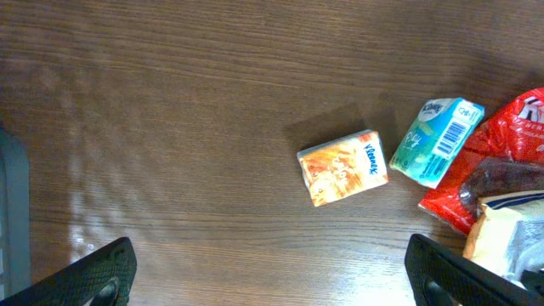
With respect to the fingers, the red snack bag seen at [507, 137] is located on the right.
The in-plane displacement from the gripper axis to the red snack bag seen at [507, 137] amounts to 21.5 cm right and 2.5 cm down.
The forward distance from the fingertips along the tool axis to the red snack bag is 16.1 cm.
